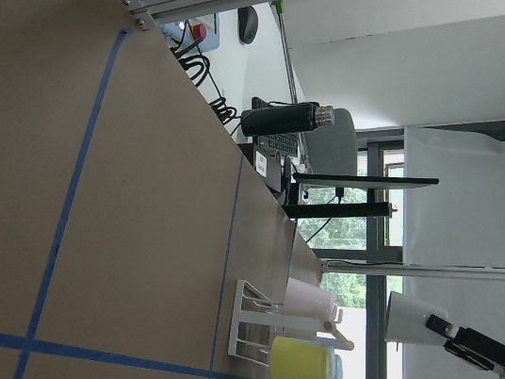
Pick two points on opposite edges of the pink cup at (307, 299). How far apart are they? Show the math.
True span ~ 8.5 cm
Opposite edges: (286, 295), (334, 305)
Span in pixels = sqrt((334 - 286)**2 + (305 - 295)**2) = 49 px
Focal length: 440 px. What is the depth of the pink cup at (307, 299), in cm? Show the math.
Depth = focal length * true span / span in pixels = 440 * 8.5 / 49 = 76.3 cm
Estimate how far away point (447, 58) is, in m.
2.272
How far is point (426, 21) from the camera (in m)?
2.086
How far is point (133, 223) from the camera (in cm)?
51.6
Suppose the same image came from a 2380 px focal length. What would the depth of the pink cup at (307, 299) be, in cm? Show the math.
Depth = focal length * true span / span in pixels = 2380 * 8.5 / 49 = 412.9 cm
